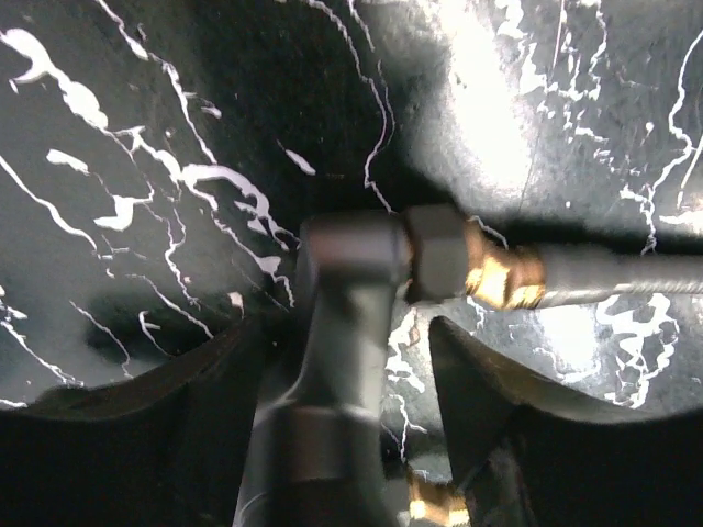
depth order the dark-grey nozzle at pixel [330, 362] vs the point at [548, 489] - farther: The dark-grey nozzle at pixel [330, 362].
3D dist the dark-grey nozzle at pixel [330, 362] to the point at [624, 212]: 107 millimeters.
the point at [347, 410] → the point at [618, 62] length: 122 millimeters.
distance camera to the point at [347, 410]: 128 millimeters.
